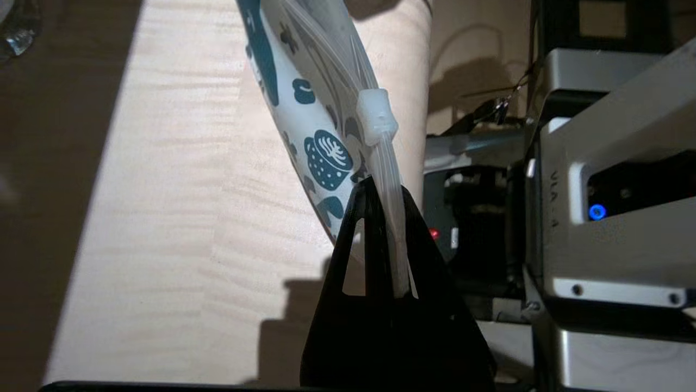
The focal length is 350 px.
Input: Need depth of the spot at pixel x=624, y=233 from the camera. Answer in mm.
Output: It's roughly 271 mm from the lens.
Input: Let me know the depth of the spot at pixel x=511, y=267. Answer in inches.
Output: Depth: 19.3 in.
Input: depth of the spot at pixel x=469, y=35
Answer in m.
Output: Approximately 1.094 m.
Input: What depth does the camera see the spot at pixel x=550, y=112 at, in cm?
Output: 40.9 cm from the camera.
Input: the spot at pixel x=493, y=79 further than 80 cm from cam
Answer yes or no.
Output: yes
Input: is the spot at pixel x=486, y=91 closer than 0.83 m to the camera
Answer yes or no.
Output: no
